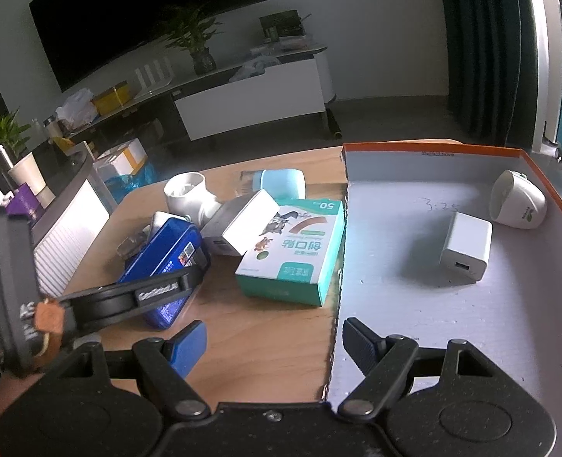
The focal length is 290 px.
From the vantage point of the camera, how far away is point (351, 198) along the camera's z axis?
1.000 feet

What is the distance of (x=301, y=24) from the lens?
1.128 m

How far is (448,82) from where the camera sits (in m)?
1.265

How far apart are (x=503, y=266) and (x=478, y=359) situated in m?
0.179

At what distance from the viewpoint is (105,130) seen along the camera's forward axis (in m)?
1.271

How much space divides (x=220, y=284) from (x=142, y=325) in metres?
0.087

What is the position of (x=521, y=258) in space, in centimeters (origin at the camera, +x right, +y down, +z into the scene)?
(21.4, 2.0, 18.8)

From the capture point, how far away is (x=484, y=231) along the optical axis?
19.4 centimetres

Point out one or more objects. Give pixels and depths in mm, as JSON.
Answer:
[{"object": "white cabinet", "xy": [68, 232], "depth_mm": 530}, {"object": "white charger", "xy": [465, 247], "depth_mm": 189}, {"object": "orange-rimmed tray", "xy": [407, 305], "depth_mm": 195}, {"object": "teal plaster box", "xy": [292, 251], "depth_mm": 226}]

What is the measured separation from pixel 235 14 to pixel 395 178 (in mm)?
1369

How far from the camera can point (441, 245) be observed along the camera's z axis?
8.94 inches

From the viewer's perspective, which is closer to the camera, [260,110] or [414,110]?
[260,110]

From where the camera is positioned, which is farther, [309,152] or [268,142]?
[268,142]

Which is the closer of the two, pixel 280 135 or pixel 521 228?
pixel 521 228

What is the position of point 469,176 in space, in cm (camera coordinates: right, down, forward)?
(21.6, -6.4, 27.7)

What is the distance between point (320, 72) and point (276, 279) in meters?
1.084

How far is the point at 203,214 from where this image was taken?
0.305 meters

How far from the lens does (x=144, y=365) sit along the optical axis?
69 mm
